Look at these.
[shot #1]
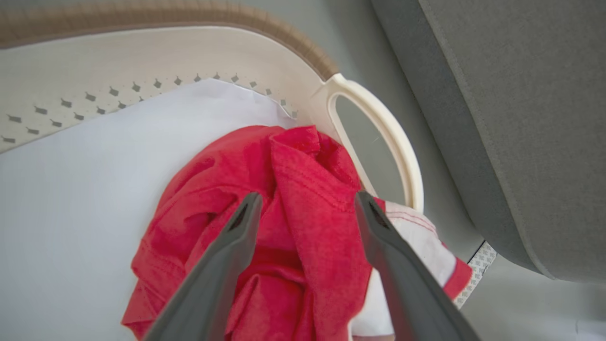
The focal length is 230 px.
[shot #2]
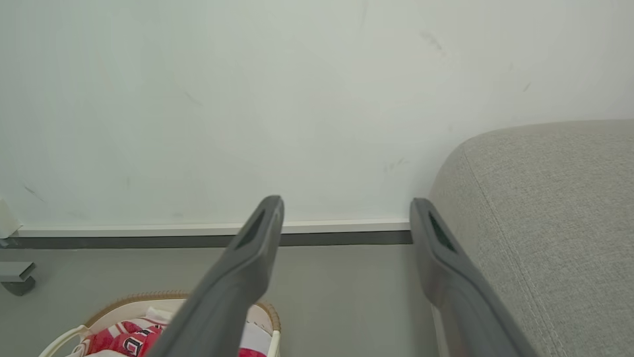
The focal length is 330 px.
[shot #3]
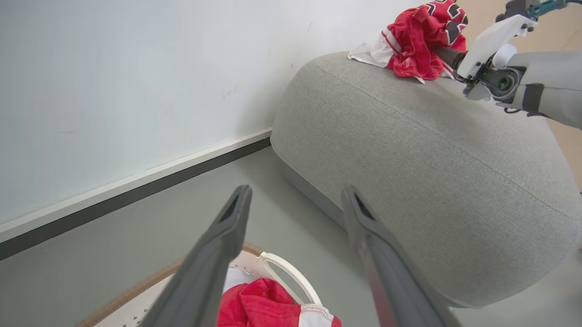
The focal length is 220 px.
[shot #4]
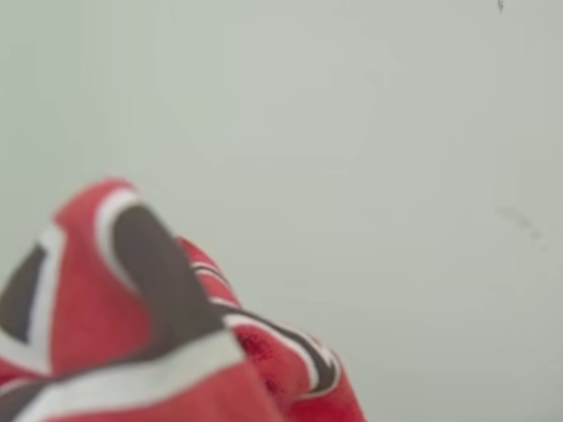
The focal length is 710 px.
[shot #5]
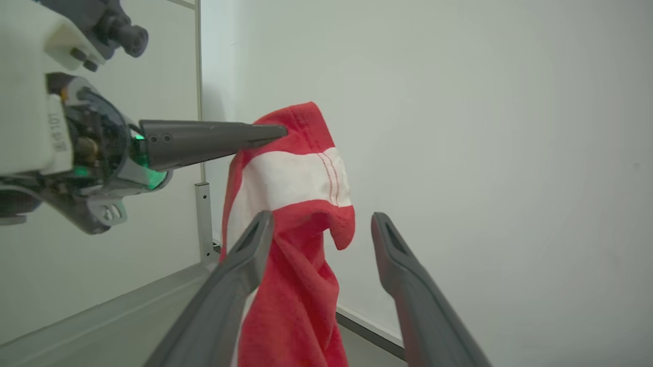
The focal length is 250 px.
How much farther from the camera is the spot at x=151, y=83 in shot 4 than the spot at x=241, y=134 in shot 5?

482 mm.

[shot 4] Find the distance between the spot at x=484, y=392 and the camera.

About 629 mm.

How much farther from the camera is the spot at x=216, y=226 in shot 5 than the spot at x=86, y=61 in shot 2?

285 mm.

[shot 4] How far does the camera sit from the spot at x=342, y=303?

About 638 mm.

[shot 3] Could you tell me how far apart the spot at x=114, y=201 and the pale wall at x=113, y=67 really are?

About 266 mm.

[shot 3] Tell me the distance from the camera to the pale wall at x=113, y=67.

About 312 mm.

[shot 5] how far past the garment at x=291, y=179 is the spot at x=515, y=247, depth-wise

About 337 mm.

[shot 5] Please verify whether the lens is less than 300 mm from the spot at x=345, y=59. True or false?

False.

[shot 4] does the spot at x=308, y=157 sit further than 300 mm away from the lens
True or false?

True.

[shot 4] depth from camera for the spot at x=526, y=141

About 575 mm.

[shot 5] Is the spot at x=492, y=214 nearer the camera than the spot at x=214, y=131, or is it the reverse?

The spot at x=214, y=131.

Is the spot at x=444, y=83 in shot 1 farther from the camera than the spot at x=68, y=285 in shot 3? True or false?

False.

